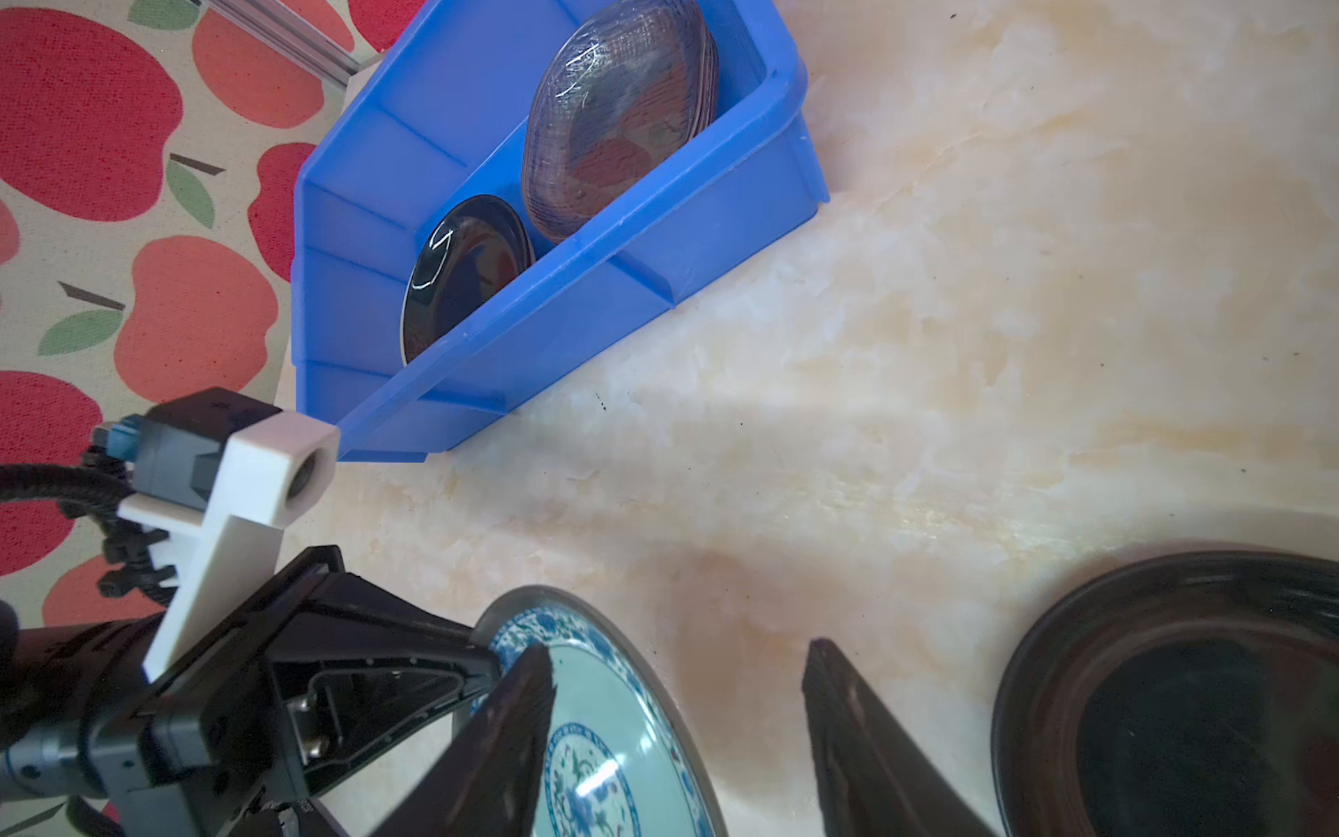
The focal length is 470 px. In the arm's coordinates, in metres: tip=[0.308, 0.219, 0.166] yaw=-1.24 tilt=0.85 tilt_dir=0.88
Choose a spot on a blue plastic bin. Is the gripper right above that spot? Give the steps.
Blue plastic bin: at (425, 144)
Where the gripper would land: (836, 581)
Error right in the picture ≈ -0.284 m
Error up in the picture ≈ 0.304 m
Picture right, in the arm's axes = (cos(yaw), sin(yaw)) = (cos(-1.24), sin(-1.24)) = (0.325, -0.946)
Picture up, in the arm's axes = (-sin(yaw), cos(yaw)) = (0.946, 0.325)
Move = error right · picture right + error up · picture up = -0.284 · (0.325, -0.946) + 0.304 · (0.946, 0.325) = (0.195, 0.367) m
Goal = tip + move = (0.308, 0.219) + (0.195, 0.367) = (0.503, 0.586) m
Distance to move = √(0.195² + 0.367²) = 0.416 m
Lined up (within 0.02 m)? 0.416 ≥ 0.02, so no
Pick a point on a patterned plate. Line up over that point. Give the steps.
Patterned plate: at (625, 777)
Where the gripper would land: (836, 581)
Error right in the picture ≈ -0.054 m
Error up in the picture ≈ -0.052 m
Picture right, in the arm's axes = (cos(yaw), sin(yaw)) = (cos(-1.24), sin(-1.24)) = (0.325, -0.946)
Picture up, in the arm's axes = (-sin(yaw), cos(yaw)) = (0.946, 0.325)
Move = error right · picture right + error up · picture up = -0.054 · (0.325, -0.946) + (-0.052) · (0.946, 0.325) = (-0.067, 0.034) m
Goal = tip + move = (0.308, 0.219) + (-0.067, 0.034) = (0.241, 0.253) m
Distance to move = √((-0.067)² + 0.034²) = 0.075 m
Lined up already (within 0.02 m)? 0.075 ≥ 0.02, so no
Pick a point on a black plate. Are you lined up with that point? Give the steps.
Black plate: at (476, 254)
Where the gripper would land: (836, 581)
Error right in the picture ≈ -0.240 m
Error up in the picture ≈ 0.212 m
Picture right, in the arm's axes = (cos(yaw), sin(yaw)) = (cos(-1.24), sin(-1.24)) = (0.325, -0.946)
Picture up, in the arm's axes = (-sin(yaw), cos(yaw)) = (0.946, 0.325)
Move = error right · picture right + error up · picture up = -0.240 · (0.325, -0.946) + 0.212 · (0.946, 0.325) = (0.123, 0.296) m
Goal = tip + move = (0.308, 0.219) + (0.123, 0.296) = (0.431, 0.515) m
Distance to move = √(0.123² + 0.296²) = 0.321 m
Lined up (within 0.02 m)? 0.321 ≥ 0.02, so no
